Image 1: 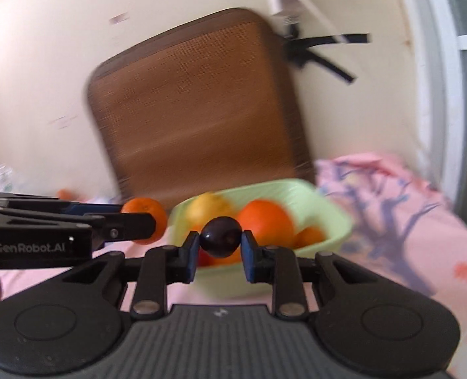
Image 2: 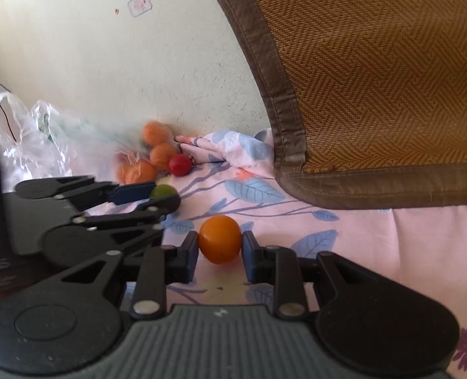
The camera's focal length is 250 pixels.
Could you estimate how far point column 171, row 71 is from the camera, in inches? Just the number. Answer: 10.5
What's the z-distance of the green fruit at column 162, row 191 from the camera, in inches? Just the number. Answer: 8.9
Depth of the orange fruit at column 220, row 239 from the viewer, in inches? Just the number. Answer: 5.2
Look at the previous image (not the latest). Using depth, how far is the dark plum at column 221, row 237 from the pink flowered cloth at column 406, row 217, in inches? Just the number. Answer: 9.8
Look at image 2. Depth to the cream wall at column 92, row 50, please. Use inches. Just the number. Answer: 10.8
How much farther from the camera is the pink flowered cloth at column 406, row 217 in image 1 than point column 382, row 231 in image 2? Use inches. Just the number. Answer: 4.1
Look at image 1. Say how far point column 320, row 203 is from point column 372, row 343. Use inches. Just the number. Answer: 9.2
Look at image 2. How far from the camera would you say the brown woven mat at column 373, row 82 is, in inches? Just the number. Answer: 7.1
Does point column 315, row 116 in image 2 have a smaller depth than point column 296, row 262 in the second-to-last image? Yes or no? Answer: no
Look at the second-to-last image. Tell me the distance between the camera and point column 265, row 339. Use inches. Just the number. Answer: 1.9
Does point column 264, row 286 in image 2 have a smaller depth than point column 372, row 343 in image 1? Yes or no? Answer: no
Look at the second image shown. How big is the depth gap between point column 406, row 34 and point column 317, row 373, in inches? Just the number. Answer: 3.9
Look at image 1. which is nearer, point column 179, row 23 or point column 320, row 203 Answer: point column 320, row 203
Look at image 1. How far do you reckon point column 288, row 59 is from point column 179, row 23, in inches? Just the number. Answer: 7.8
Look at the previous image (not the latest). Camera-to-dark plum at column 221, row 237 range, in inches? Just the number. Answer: 5.3
